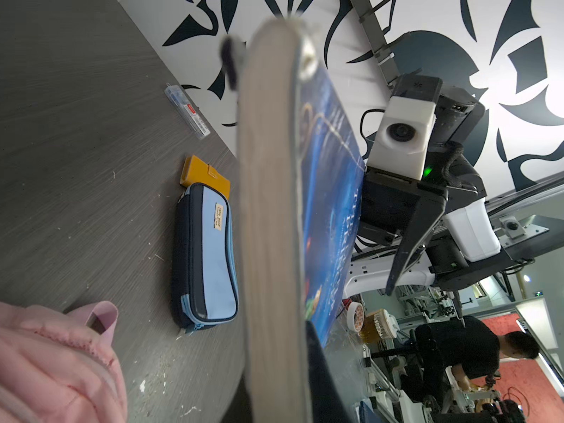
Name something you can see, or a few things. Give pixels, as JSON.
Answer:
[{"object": "page block", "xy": [272, 220]}, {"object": "small clear box", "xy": [187, 111]}]

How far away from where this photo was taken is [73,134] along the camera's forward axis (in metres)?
0.331

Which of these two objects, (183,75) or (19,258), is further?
(183,75)

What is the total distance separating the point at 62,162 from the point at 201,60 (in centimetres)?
44.9

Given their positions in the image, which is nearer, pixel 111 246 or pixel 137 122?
pixel 111 246

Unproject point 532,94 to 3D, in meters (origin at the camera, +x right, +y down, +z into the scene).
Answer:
(0.598, -0.260, 0.551)

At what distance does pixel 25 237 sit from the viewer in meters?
0.253

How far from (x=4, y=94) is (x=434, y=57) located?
76.5 cm

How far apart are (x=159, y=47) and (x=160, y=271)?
0.568 meters

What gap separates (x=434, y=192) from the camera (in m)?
0.175

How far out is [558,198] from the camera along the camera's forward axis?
655mm

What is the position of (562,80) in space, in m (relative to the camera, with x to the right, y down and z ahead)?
(0.643, -0.282, 0.528)

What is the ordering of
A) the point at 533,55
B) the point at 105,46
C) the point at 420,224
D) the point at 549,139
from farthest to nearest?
the point at 549,139
the point at 533,55
the point at 105,46
the point at 420,224

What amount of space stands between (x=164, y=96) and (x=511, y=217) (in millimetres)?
1009

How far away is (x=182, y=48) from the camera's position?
23.85 inches

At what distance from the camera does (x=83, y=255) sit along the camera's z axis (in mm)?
289

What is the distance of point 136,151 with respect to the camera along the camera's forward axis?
0.409 meters

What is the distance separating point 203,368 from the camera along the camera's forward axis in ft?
1.190
